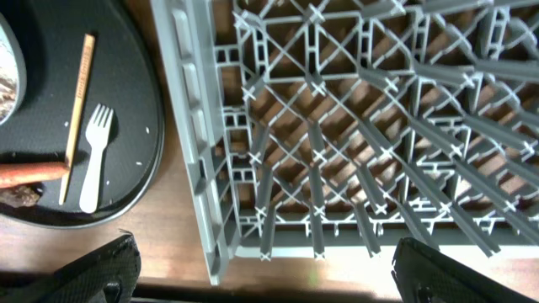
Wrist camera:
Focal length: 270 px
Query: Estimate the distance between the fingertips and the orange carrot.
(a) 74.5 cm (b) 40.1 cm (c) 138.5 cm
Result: b
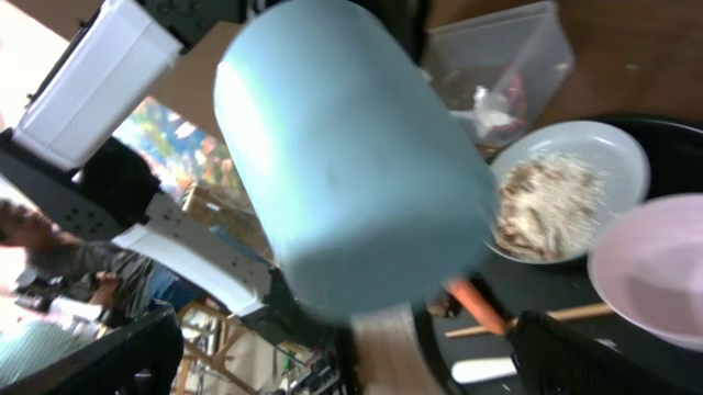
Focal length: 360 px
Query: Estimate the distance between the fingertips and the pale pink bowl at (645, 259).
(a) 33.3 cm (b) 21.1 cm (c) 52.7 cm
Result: a
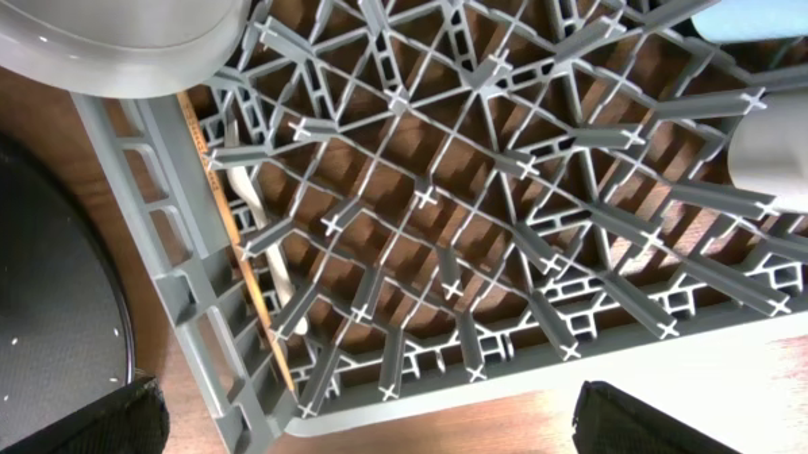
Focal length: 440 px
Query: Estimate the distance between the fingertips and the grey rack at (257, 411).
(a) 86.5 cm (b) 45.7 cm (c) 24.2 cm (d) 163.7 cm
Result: c
